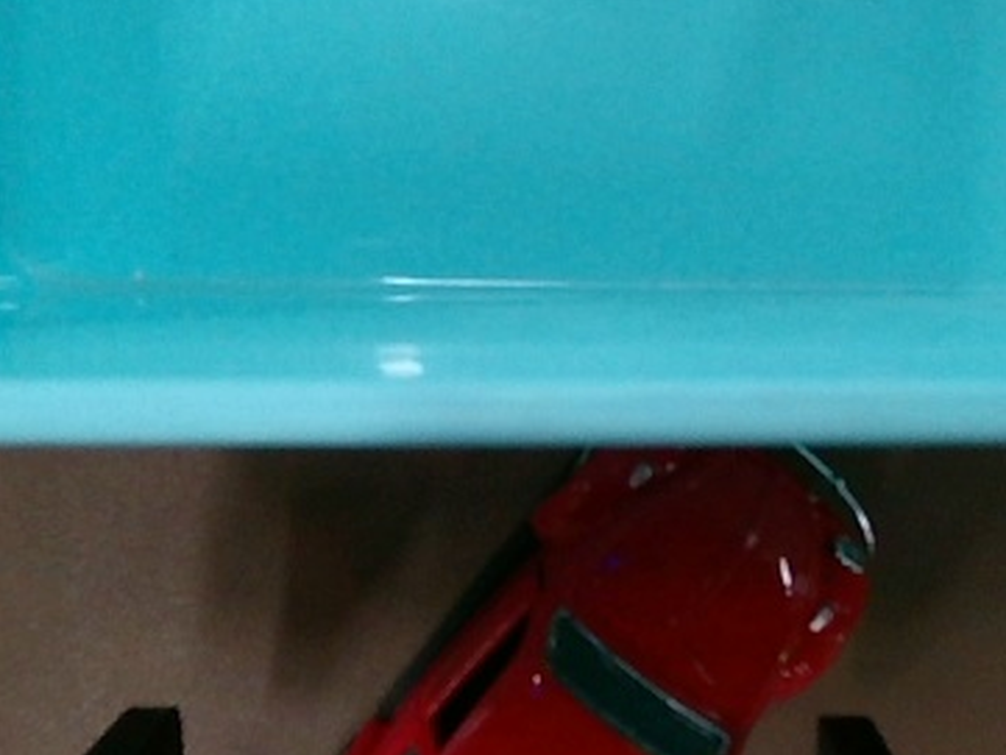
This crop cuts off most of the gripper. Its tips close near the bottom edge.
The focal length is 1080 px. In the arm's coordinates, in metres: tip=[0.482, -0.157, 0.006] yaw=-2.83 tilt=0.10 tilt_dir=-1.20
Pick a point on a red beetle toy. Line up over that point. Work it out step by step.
Red beetle toy: at (589, 748)
Spot straight below the gripper: (509, 739)
Offset right in the image ≈ 0.012 m
Offset up in the image ≈ 0.005 m
Image right, in the arm's axes = (cos(yaw), sin(yaw)) = (cos(-2.83), sin(-2.83)) = (-0.952, -0.307)
Image up, in the arm's axes = (-sin(yaw), cos(yaw)) = (0.307, -0.952)
Move = offset right × image right + offset up × image up = 0.012 × (-0.952, -0.307) + 0.005 × (0.307, -0.952) = (-0.010, -0.008) m
New position = tip + move = (0.482, -0.157) + (-0.010, -0.008) = (0.472, -0.165) m
Distance to move = √((-0.010)² + (-0.008)²) = 0.013 m
Lined up already (within 0.02 m)? 0.013 < 0.02, so yes
